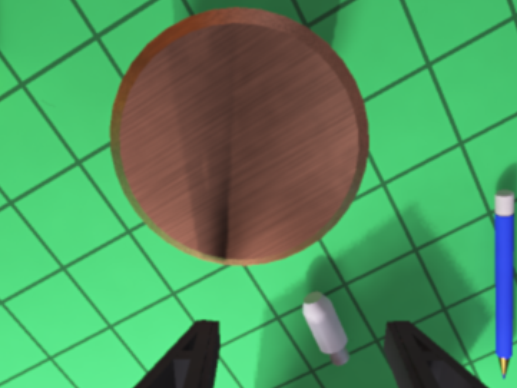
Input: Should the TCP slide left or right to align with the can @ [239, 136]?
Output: left
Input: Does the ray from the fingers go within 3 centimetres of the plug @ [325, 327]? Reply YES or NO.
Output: NO
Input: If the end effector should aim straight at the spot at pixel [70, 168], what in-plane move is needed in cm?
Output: 11.7 centimetres to the left / 1.8 centimetres up
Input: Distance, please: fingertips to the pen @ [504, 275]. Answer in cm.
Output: approximately 17.3 centimetres
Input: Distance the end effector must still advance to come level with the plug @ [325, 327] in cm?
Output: approximately 9.8 centimetres
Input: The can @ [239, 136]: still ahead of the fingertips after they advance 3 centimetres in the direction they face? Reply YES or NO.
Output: NO
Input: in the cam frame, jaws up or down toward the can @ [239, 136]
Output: up
